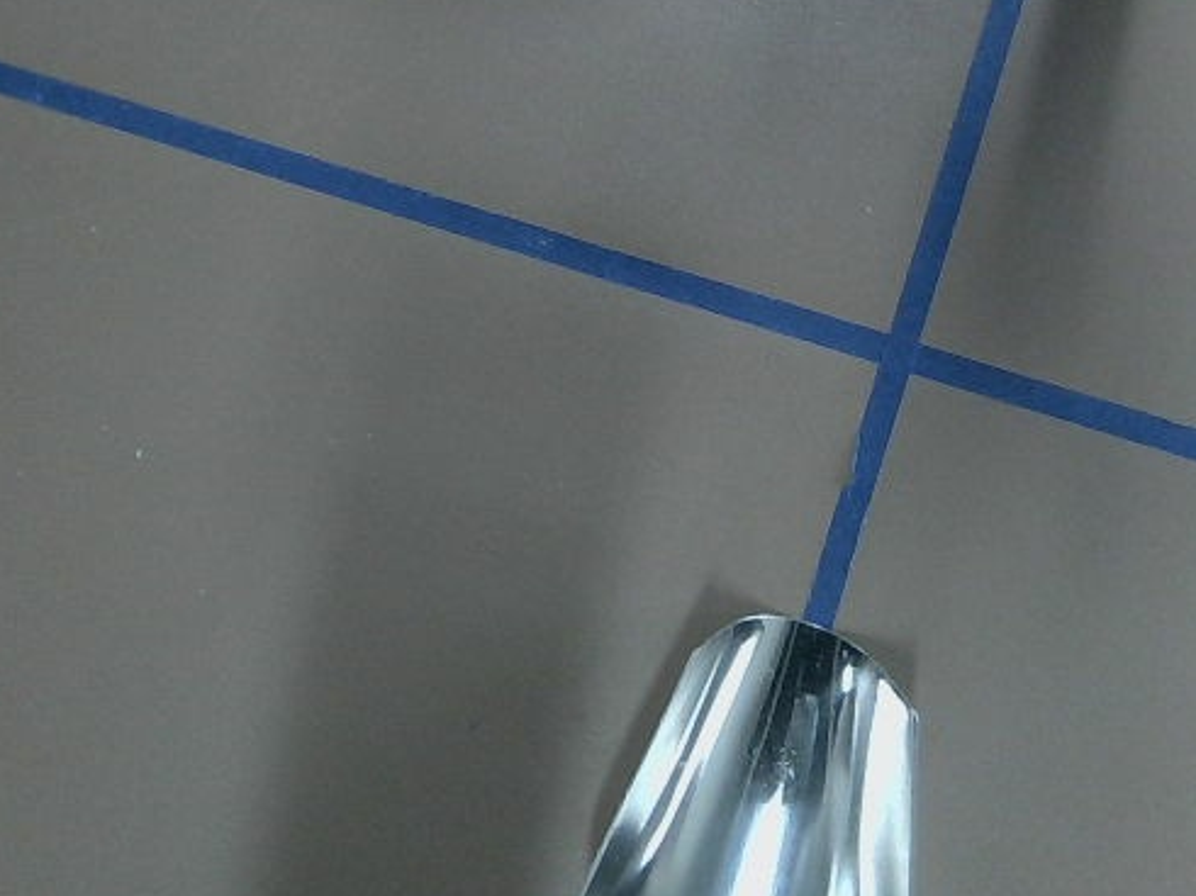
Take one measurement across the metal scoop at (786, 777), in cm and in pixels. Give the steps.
True span ≈ 8.2 cm
Opposite edges: (634, 777), (912, 777)
Span in pixels = 912 − 634 = 278 px
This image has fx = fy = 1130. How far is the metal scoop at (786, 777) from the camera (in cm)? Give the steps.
Distance = focal length × true span ÷ span in pixels = 1130 × 8.2 ÷ 278 = 33.3 cm
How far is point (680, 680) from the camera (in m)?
0.338
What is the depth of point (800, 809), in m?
0.324
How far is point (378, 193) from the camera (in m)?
0.358
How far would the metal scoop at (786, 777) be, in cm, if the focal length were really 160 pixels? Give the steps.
Distance = focal length × true span ÷ span in pixels = 160 × 8.2 ÷ 278 = 4.7 cm
